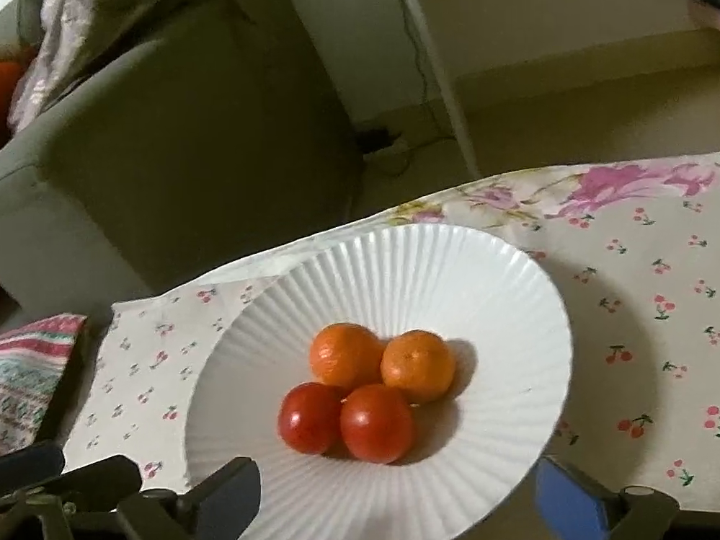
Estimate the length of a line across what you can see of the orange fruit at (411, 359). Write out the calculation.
Physical size ≈ 3.8 cm
Endpoints: (387, 343), (450, 385)
Size in the image = √((450 − 387)² + (385 − 343)²) = 76 px
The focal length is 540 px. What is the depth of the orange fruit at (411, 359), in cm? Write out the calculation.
Distance from the camera = focal length × physical size ÷ size in the image = 540 × 3.8 ÷ 76 = 27.0 cm
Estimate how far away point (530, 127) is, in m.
1.088
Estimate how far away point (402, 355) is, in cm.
26.9
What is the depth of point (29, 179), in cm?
35.4
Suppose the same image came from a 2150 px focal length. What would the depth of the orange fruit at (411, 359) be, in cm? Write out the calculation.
Distance from the camera = focal length × physical size ÷ size in the image = 2150 × 3.8 ÷ 76 = 107.5 cm
